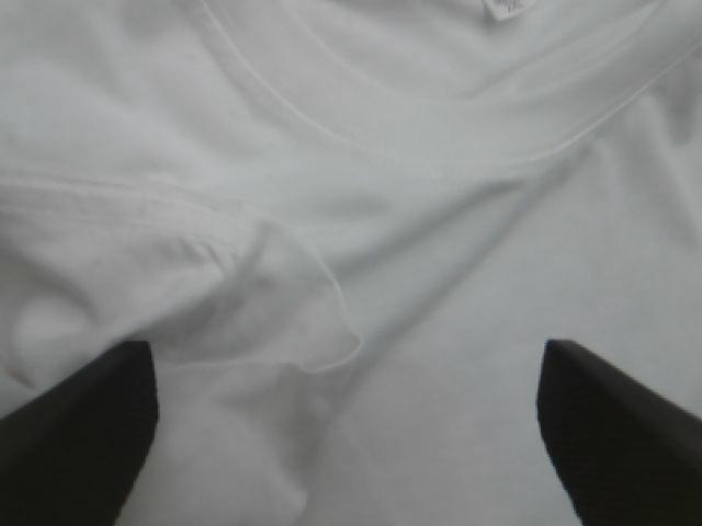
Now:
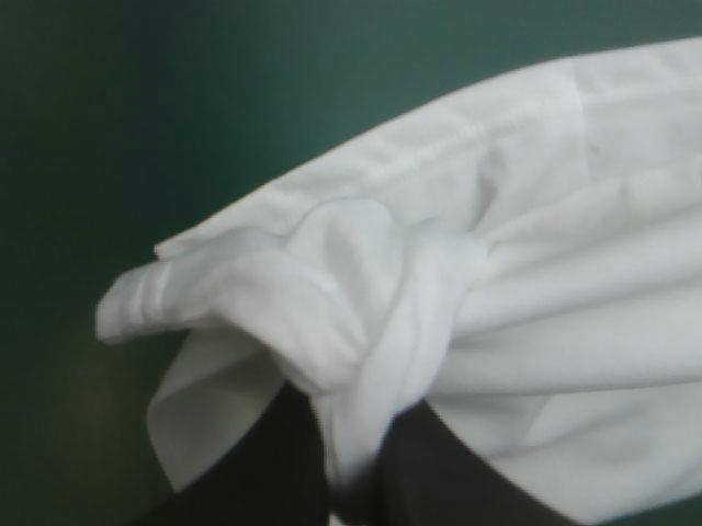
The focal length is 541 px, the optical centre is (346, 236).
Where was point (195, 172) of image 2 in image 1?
out of view
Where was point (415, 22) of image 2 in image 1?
out of view
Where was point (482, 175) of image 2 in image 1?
out of view
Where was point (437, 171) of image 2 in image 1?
out of view
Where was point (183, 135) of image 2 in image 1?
out of view
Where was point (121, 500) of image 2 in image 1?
out of view
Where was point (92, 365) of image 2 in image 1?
out of view
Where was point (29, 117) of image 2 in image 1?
out of view
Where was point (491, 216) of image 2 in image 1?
out of view
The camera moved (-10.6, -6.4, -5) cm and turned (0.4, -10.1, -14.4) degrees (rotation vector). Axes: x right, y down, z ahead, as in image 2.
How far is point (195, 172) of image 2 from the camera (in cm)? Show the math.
Same point in image 1: out of view, so can't triangulate
Depth by eye ≈ 20.5 cm
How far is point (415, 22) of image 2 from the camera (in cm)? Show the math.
Same point in image 1: out of view, so can't triangulate
Depth by eye ≈ 20.8 cm
